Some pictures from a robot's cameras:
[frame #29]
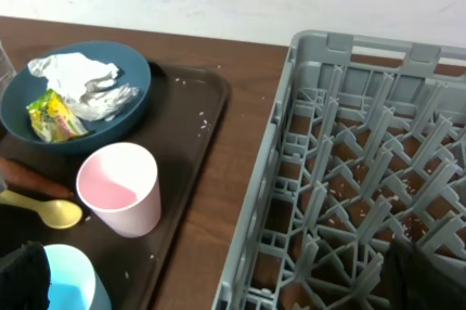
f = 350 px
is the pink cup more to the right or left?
left
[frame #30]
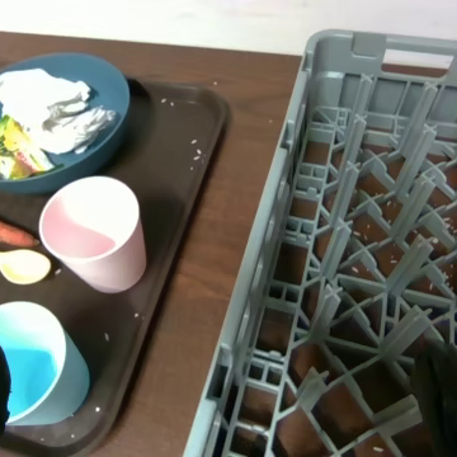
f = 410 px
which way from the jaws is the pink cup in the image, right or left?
left
